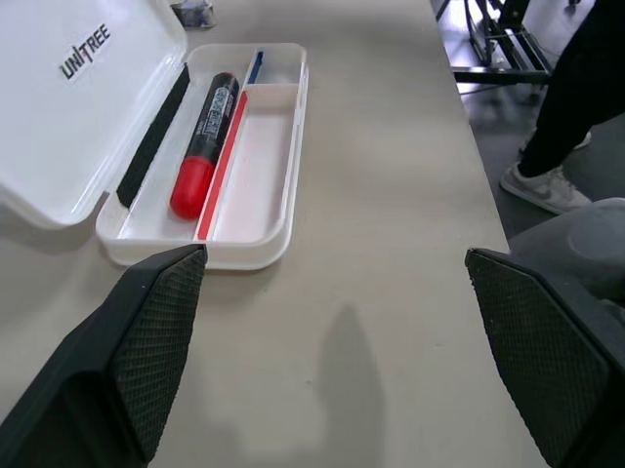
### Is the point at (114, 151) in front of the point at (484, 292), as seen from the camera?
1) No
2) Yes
1

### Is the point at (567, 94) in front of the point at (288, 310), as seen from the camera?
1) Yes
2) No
2

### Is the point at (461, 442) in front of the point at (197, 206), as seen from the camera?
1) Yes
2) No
1

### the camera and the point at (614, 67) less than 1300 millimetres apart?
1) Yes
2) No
1

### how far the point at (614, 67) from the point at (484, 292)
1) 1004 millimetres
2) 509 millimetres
1

